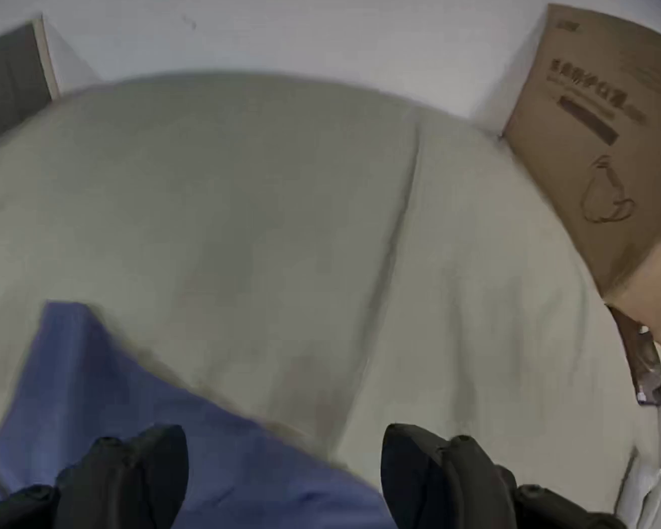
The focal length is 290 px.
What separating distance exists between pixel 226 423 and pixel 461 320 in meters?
0.191

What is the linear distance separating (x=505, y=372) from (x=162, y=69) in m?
1.025

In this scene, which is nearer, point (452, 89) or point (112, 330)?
point (112, 330)

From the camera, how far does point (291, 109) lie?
1.496ft

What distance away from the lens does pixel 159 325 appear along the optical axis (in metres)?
0.161

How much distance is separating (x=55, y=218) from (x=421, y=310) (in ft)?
1.214

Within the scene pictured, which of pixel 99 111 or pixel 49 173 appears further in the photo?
pixel 99 111

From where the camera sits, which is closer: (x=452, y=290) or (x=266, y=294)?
(x=266, y=294)

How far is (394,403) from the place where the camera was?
6.37 inches

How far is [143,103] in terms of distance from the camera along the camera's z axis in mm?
438

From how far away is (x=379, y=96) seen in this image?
2.080 ft

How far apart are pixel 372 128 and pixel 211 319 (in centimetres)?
41.2

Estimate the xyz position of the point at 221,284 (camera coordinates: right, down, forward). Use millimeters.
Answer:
(-77, 13, 193)

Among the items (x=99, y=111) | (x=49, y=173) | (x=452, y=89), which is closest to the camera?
(x=49, y=173)

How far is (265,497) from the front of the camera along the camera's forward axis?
0.355ft

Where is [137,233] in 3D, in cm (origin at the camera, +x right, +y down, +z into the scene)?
(-16.5, -3.3, 21.0)

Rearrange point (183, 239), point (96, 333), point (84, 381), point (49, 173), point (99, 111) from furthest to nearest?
point (99, 111), point (49, 173), point (183, 239), point (96, 333), point (84, 381)

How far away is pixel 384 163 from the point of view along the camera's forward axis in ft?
1.201

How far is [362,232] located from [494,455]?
21.0cm

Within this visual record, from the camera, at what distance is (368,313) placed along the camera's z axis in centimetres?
20.2

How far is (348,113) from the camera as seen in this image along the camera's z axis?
1.585 feet

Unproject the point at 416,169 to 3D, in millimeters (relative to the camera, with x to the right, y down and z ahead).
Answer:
(120, -133, 378)

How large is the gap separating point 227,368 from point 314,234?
0.135 metres
